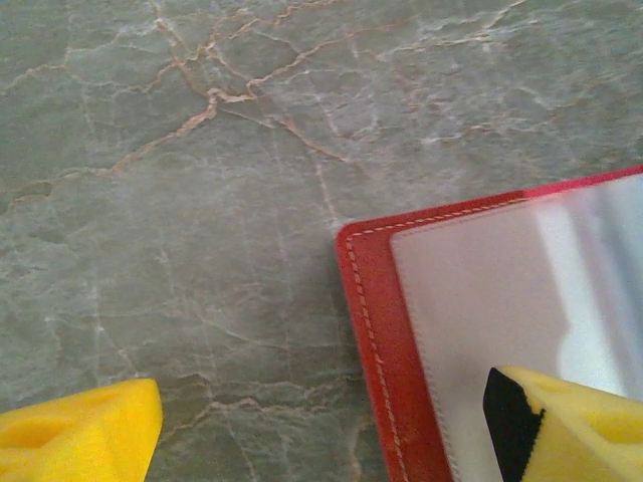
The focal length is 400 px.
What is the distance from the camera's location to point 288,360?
0.371ft

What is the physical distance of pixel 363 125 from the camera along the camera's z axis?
0.398ft

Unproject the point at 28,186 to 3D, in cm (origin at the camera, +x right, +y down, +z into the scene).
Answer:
(-8.4, -1.6, 11.4)

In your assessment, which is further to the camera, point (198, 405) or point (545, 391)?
point (198, 405)

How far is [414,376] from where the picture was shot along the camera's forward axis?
0.11m

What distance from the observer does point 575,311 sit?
0.11m

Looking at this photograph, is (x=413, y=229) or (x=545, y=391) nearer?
(x=545, y=391)

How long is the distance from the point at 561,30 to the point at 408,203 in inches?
3.08

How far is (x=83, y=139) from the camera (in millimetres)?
116

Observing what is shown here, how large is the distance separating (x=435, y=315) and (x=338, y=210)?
41 millimetres

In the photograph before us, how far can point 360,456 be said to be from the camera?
0.11 m

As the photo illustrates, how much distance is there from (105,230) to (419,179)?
94 mm

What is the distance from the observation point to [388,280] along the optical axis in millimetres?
113

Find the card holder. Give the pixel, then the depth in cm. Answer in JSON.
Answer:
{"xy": [367, 331], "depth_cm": 11.1}

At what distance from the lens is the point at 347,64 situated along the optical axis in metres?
0.12

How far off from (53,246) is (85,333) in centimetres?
2.7

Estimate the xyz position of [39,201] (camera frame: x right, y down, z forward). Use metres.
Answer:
(-0.081, -0.012, 0.114)
